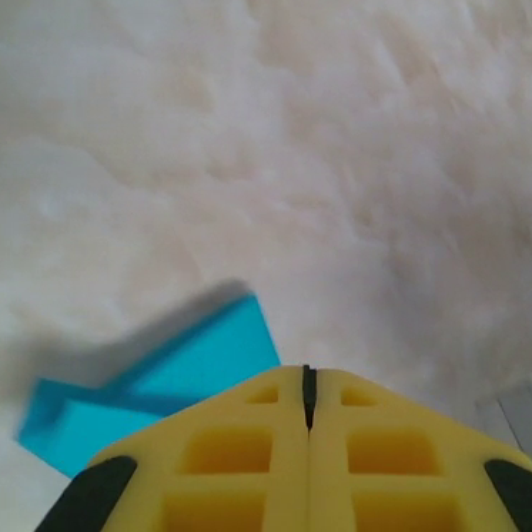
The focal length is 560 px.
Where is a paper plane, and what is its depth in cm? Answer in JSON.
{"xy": [166, 382], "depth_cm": 16.6}
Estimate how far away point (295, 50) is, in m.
0.226
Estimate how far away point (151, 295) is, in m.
0.175
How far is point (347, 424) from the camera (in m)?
0.072
